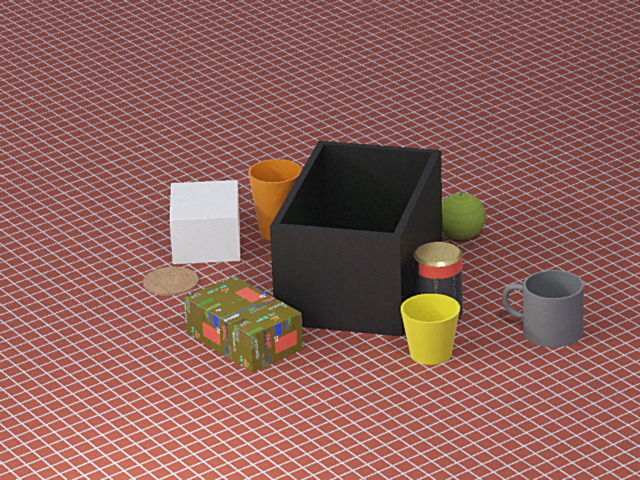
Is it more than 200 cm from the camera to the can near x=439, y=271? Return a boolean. true
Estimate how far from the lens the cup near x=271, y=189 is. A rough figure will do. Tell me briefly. Roughly 417 cm from the viewpoint.
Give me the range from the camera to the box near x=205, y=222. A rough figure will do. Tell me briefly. Roughly 413 cm from the viewpoint.
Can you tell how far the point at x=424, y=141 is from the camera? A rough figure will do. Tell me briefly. About 453 cm.
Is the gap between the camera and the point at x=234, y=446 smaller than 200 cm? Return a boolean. false
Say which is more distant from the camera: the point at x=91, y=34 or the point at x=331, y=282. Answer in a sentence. That would be the point at x=91, y=34.
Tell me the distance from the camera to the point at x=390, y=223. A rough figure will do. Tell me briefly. 418 cm from the camera.
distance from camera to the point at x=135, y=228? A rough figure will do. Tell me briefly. Around 428 cm.
